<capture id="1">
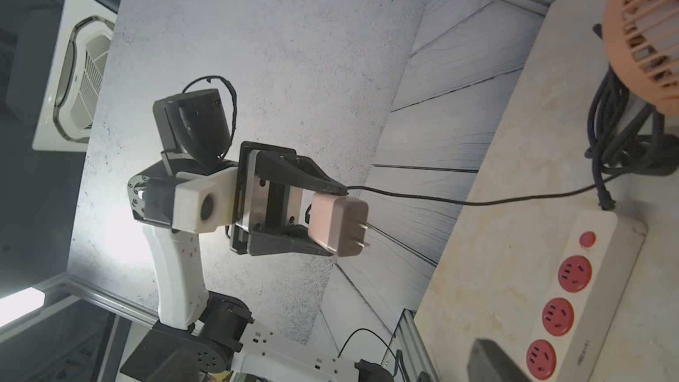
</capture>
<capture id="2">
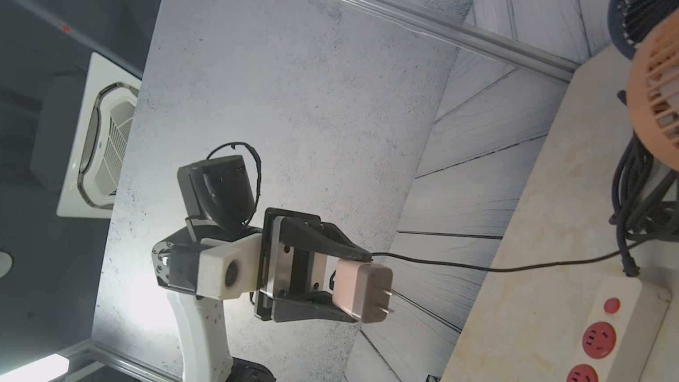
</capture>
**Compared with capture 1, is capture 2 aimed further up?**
Yes.

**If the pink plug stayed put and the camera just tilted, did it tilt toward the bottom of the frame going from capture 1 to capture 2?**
No.

